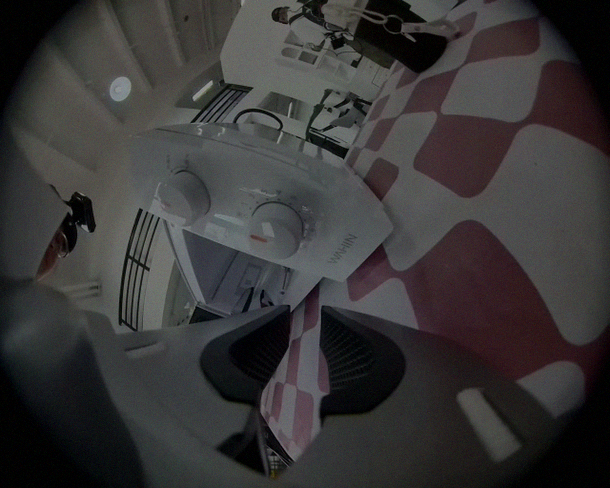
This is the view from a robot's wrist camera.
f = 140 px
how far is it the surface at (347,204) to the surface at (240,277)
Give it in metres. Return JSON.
{"estimate_m": 0.422}
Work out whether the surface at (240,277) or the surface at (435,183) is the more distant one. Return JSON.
{"estimate": "surface at (240,277)"}
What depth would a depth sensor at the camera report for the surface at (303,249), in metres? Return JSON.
{"estimate_m": 0.107}
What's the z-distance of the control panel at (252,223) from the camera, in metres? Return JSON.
{"estimate_m": 0.082}
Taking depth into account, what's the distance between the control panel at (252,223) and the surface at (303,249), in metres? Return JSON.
{"estimate_m": 0.042}
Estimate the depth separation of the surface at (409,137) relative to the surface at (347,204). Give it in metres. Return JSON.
{"estimate_m": 0.031}
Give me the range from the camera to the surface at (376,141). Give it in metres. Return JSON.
{"estimate_m": 0.190}
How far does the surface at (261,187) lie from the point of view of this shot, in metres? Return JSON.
{"estimate_m": 0.078}
